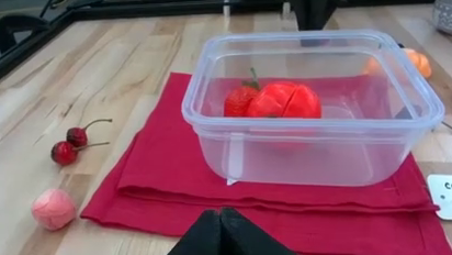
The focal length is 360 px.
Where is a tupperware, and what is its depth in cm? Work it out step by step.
Location: (311, 153)
Edge pixels: (182, 108), (444, 108)
Size in the image = 444 - 182 = 262 px
Actual size ≈ 17.5 cm
Distance = focal length · actual size / size in the image = 360 · 17.5 / 262 = 24.0 cm
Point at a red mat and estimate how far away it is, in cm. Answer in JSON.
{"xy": [157, 185], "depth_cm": 29.2}
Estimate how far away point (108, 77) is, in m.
0.501
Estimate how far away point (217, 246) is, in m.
0.079
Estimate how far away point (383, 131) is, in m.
0.228
